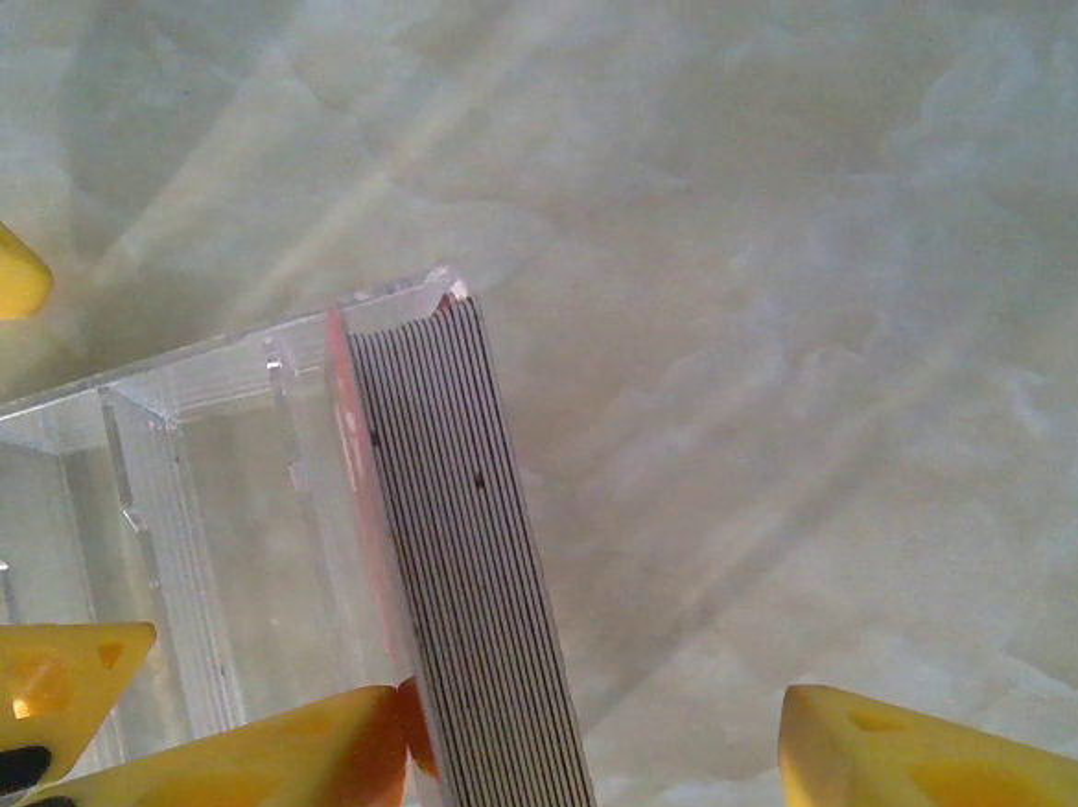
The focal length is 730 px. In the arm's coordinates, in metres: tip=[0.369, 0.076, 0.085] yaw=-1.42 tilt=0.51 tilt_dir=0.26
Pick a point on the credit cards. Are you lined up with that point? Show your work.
Credit cards: pixel (470, 610)
Where the gripper would land: (595, 719)
Offset right in the picture ≈ -0.015 m
Offset up in the picture ≈ 0.015 m
Picture right, in the arm's axes = (cos(yaw), sin(yaw)) = (cos(-1.42), sin(-1.42)) = (0.150, -0.989)
Picture up, in the arm's axes = (-sin(yaw), cos(yaw)) = (0.989, 0.150)
Move = offset right × picture right + offset up × picture up = -0.015 × (0.150, -0.989) + 0.015 × (0.989, 0.150) = (0.013, 0.017) m
New position = tip + move = (0.369, 0.076) + (0.013, 0.017) = (0.382, 0.093) m
Length of the move = √(0.013² + 0.017²) = 0.021 m
Lined up (within 0.02 m)? 0.021 ≥ 0.02, so no
